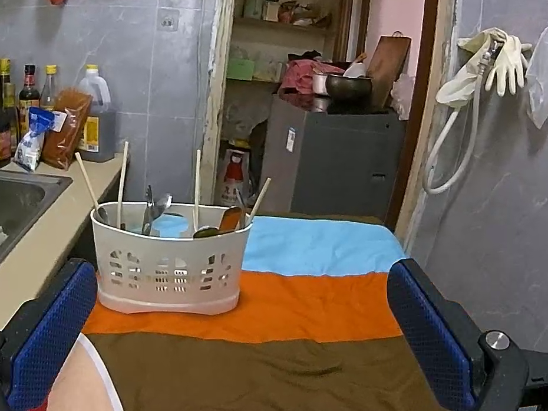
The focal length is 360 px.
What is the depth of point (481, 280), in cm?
88.3
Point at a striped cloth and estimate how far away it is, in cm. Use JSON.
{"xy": [271, 375], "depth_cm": 33.7}
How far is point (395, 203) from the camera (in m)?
1.256
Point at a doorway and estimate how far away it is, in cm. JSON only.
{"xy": [331, 12], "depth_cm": 221.1}
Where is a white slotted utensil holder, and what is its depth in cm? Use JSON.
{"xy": [171, 265], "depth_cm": 39.2}
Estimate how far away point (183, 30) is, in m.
0.928
